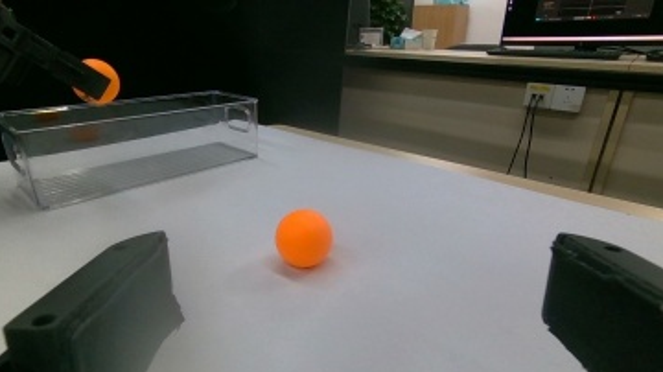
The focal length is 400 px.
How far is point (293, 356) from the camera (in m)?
0.20
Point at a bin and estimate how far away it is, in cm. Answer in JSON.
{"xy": [127, 153], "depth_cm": 39.6}
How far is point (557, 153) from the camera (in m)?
1.39
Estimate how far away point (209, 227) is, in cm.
33.8
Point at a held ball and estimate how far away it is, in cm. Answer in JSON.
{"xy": [111, 85], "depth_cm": 36.5}
